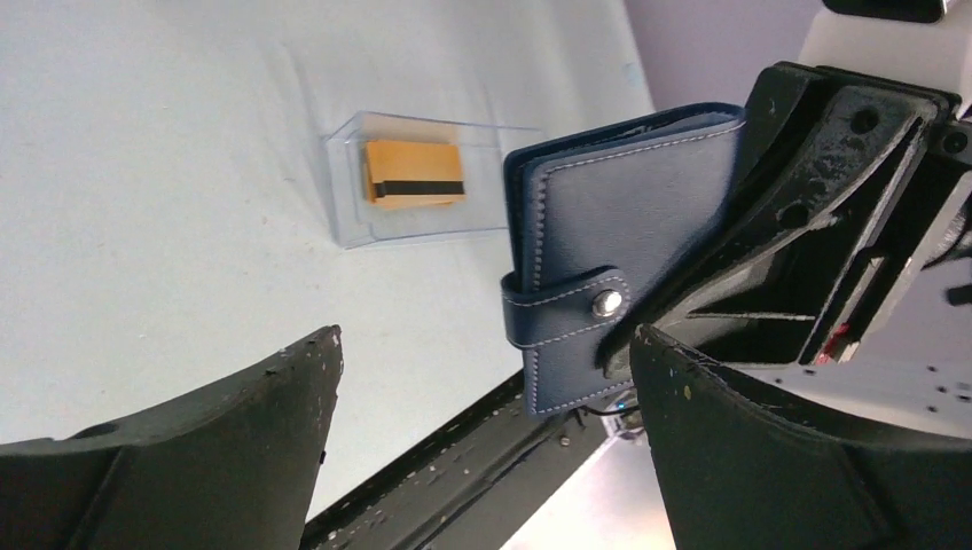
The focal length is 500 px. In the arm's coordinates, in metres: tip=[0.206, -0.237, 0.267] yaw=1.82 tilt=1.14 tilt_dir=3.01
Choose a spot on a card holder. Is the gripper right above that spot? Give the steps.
Card holder: pixel (619, 188)
Where the gripper would land: (256, 341)
Error right in the picture ≈ 0.020 m
Error up in the picture ≈ 0.041 m
Picture right, in the arm's axes = (cos(yaw), sin(yaw)) = (cos(1.82), sin(1.82)) = (-0.247, 0.969)
Picture up, in the arm's axes = (-sin(yaw), cos(yaw)) = (-0.969, -0.247)
Move = error right × picture right + error up × picture up = 0.020 × (-0.247, 0.969) + 0.041 × (-0.969, -0.247) = (-0.045, 0.009) m
Target = tip + move = (0.206, -0.237) + (-0.045, 0.009) = (0.161, -0.228) m
Length of the move = √((-0.045)² + 0.009²) = 0.046 m
Lined up (within 0.02 m)? 0.046 ≥ 0.02, so no
